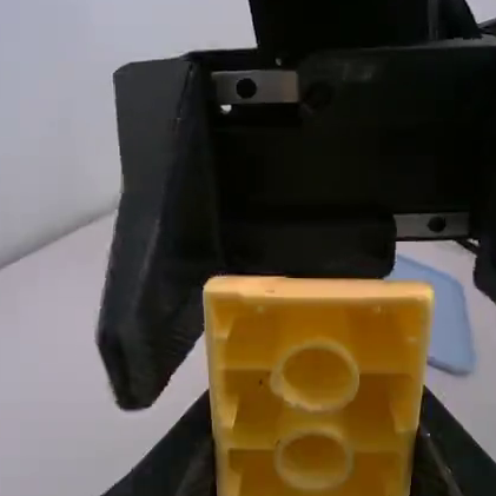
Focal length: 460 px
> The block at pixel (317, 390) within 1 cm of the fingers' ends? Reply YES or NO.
NO.
